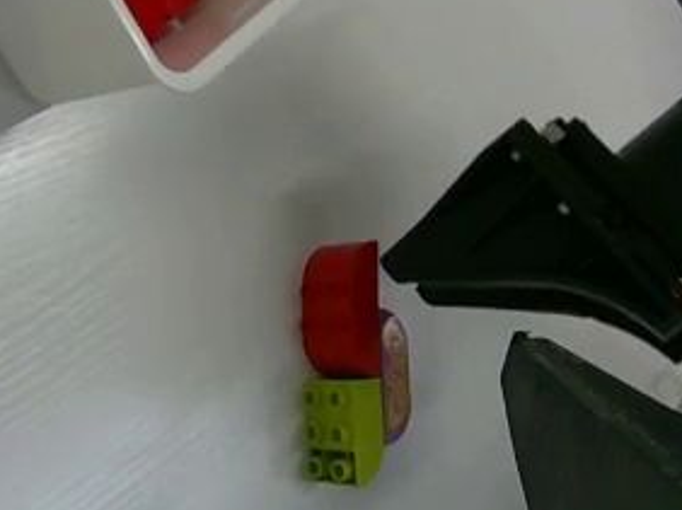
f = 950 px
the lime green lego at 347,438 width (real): 3.5 cm
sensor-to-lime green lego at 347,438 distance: 42.4 cm
